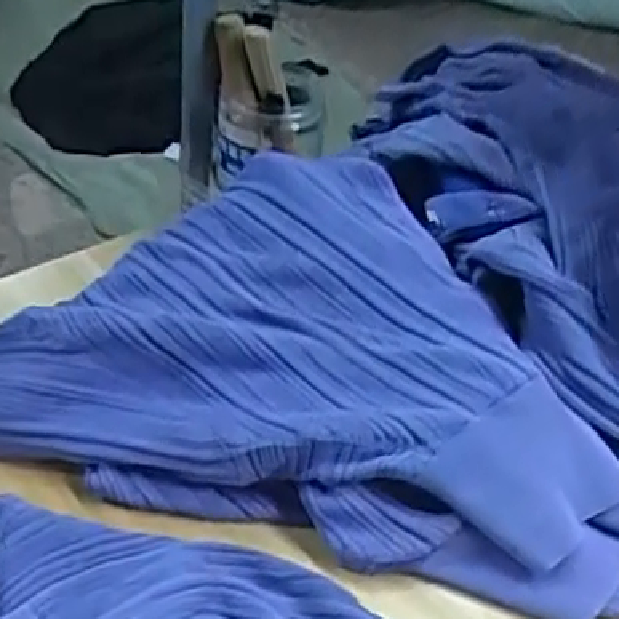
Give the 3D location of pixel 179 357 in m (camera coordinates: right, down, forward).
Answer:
(-0.070, 0.026, 0.511)

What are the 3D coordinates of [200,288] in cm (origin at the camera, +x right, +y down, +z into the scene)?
(-6.1, -1.1, 53.7)

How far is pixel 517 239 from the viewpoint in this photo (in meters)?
0.589

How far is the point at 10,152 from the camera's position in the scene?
2092mm

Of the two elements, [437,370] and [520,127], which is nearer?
[437,370]

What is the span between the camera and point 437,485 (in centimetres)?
47.2

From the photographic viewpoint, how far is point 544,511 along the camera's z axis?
0.474 meters

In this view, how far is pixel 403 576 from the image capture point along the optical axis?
1.561 ft

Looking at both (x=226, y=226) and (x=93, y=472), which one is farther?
(x=226, y=226)

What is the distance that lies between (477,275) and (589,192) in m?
0.100

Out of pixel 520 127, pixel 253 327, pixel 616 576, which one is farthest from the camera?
pixel 520 127

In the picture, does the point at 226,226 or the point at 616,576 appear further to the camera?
the point at 226,226

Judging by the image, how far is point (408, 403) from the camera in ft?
1.631

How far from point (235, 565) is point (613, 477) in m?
0.214

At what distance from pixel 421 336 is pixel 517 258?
84 millimetres

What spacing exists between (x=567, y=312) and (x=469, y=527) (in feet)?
0.501

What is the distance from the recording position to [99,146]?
222.6cm

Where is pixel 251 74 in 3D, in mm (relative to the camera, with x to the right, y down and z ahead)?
(-41, -167, 696)

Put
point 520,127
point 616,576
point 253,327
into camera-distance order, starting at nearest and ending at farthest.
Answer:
point 616,576 → point 253,327 → point 520,127

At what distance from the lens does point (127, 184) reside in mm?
2069

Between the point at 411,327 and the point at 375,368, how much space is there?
36 millimetres

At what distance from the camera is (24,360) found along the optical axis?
508 millimetres

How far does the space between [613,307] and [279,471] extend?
0.774ft
